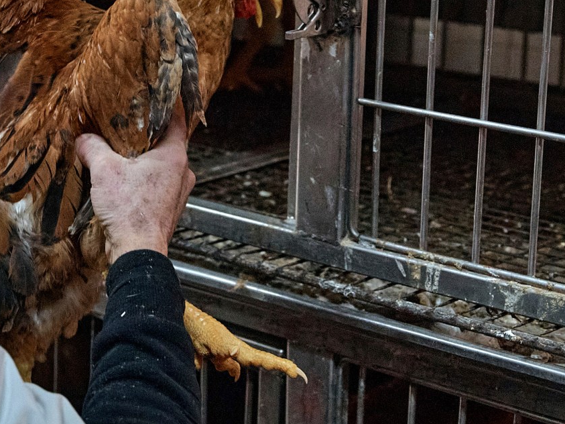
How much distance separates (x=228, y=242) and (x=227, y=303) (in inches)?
3.5

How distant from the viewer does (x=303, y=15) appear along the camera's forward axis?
1.64 m

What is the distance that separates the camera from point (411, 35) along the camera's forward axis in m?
2.65

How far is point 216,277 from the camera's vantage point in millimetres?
1778

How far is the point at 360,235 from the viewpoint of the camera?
1741 millimetres

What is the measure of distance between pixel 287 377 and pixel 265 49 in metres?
0.79

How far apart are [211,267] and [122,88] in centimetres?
40

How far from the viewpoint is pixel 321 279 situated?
1710 millimetres

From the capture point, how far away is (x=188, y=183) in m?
1.48

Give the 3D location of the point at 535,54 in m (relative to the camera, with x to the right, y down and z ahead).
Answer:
(0.49, -0.31, 2.71)

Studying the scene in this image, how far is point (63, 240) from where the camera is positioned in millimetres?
1526

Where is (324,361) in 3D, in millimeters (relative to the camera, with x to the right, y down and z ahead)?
(52, 186, 1727)

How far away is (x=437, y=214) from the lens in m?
2.00

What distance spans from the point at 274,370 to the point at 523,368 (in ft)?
1.13

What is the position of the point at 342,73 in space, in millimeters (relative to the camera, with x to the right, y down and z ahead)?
(71, -166, 1649)

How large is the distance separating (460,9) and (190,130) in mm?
1320

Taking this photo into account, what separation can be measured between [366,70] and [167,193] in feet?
3.49

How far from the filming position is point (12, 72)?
1.71m
